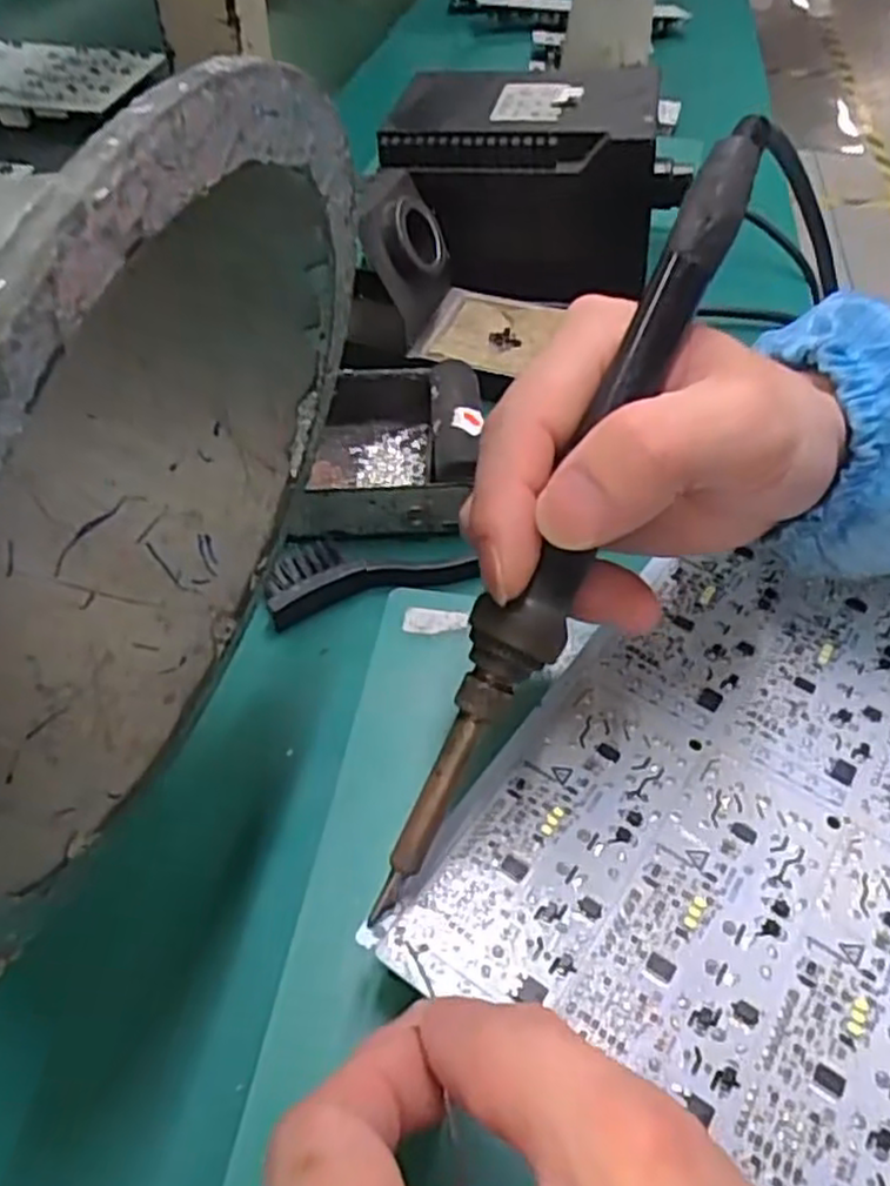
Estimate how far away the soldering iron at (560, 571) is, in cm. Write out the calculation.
Opposite edges: (758, 145), (372, 920)
Actual span parallel to the image plane: about 20.3 cm
Span in the image = sqrt((758 - 372)^2 + (920 - 145)^2) = 866 px
Focal length: about 830 px
Depth = focal length * actual span / span in the image = 830 * 20.3 / 866 = 19.5 cm
